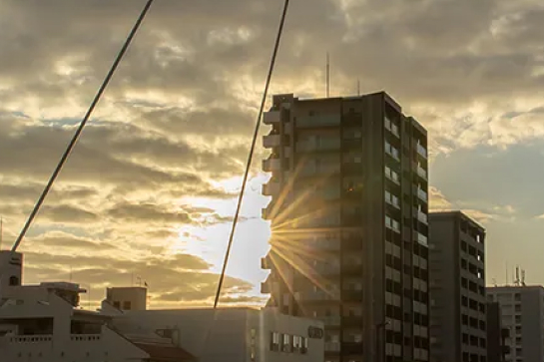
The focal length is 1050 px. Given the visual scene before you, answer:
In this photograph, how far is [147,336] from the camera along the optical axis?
76.7 metres

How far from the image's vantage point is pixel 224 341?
76.8 metres

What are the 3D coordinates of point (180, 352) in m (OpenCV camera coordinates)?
(-6.69, 12.53, 76.50)

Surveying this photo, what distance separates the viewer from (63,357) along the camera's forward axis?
7182 centimetres

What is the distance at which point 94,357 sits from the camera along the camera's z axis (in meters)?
70.6

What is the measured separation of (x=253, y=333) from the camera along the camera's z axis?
7736 centimetres

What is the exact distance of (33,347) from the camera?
7282cm

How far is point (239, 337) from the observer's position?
76.9 meters

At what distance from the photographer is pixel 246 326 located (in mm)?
77121

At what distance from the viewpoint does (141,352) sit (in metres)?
69.6
